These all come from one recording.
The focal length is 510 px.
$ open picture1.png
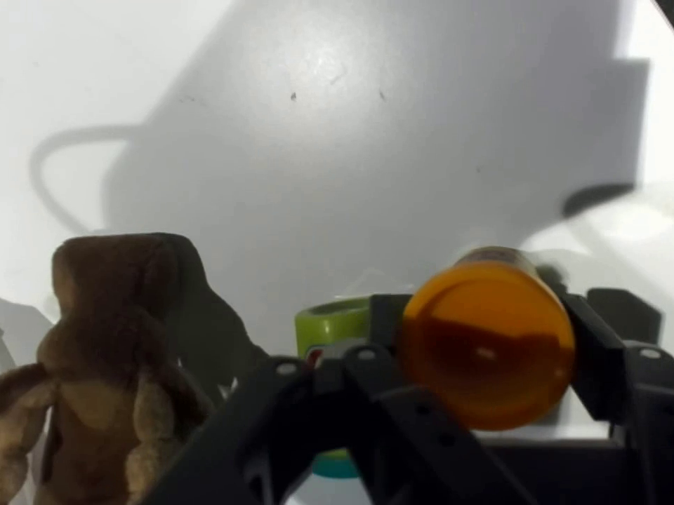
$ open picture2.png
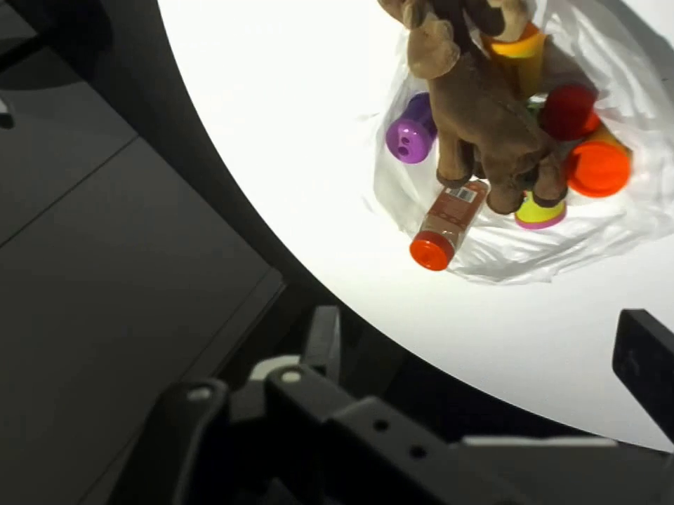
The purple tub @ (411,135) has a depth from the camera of 468 millimetres.
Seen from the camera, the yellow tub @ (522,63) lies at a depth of 376 millimetres.
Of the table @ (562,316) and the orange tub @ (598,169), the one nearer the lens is the orange tub.
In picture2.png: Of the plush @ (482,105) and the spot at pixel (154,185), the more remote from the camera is the spot at pixel (154,185).
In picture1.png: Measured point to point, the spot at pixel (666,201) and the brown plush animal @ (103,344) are 211 millimetres apart.
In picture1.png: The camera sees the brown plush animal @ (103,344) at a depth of 203 millimetres.
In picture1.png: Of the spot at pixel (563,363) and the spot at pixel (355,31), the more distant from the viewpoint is the spot at pixel (355,31).
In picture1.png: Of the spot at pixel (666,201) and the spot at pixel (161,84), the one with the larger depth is the spot at pixel (161,84).
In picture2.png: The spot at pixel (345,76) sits 544 millimetres from the camera.
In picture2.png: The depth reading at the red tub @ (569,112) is 390 millimetres.
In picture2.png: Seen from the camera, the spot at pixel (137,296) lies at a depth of 2378 millimetres.
